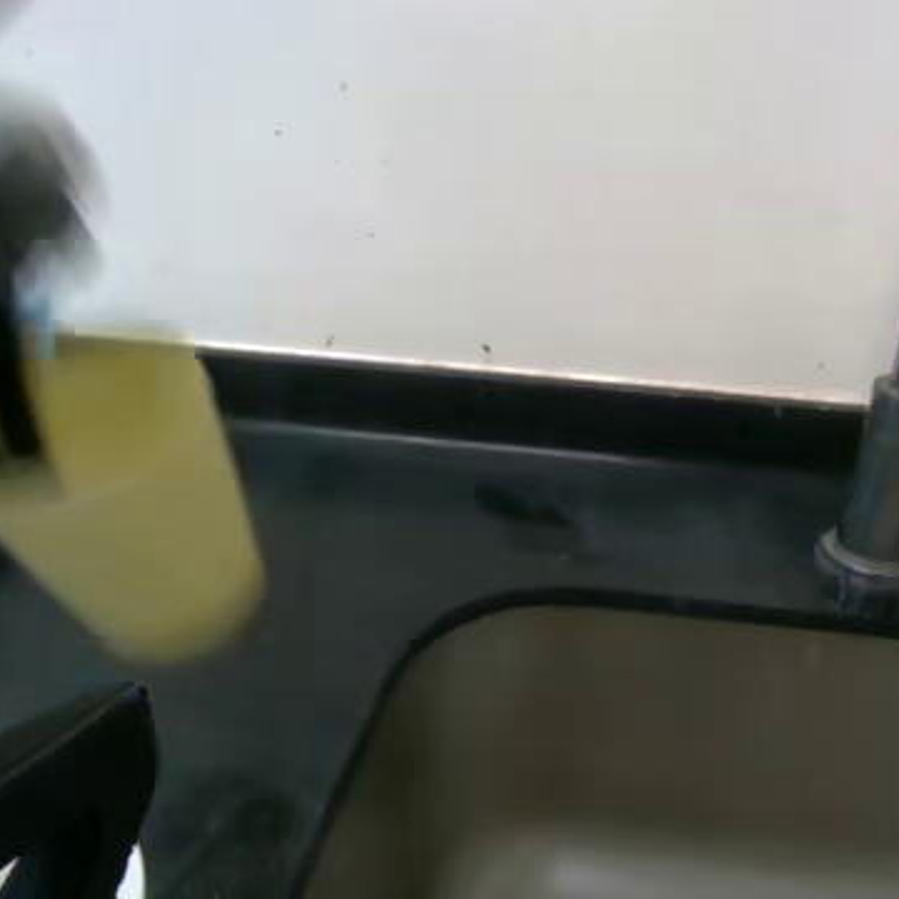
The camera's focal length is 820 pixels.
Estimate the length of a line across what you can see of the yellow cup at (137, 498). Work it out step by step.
True span ≈ 9.5 cm
Edge pixels: (28, 378), (246, 618)
Span in pixels = √((246 - 28)² + (618 - 378)²) = 324 px
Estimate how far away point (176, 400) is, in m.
0.242
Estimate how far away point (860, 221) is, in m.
0.455
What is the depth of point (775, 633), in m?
0.385
